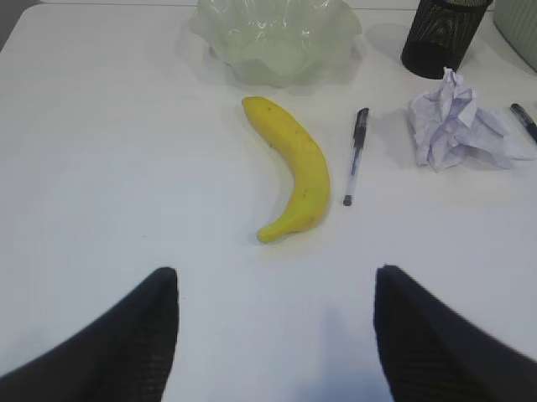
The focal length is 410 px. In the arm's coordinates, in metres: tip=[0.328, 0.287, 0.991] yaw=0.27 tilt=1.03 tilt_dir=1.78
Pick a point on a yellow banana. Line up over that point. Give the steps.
Yellow banana: pixel (295, 167)
Where the gripper would land: below the picture
Gap right in the picture ≈ 0.043 m
Gap up in the picture ≈ 0.225 m
Picture right, in the arm's axes = (cos(yaw), sin(yaw)) = (cos(0.27), sin(0.27)) = (0.964, 0.267)
Picture up, in the arm's axes = (-sin(yaw), cos(yaw)) = (-0.267, 0.964)
Move = gap right × picture right + gap up × picture up = 0.043 × (0.964, 0.267) + 0.225 × (-0.267, 0.964) = (-0.019, 0.228) m
Goal = tip + move = (0.328, 0.287) + (-0.019, 0.228) = (0.309, 0.515) m
Length of the move = √((-0.019)² + 0.228²) = 0.229 m
Lined up to begin with (within 0.02 m)? 0.229 ≥ 0.02, so no
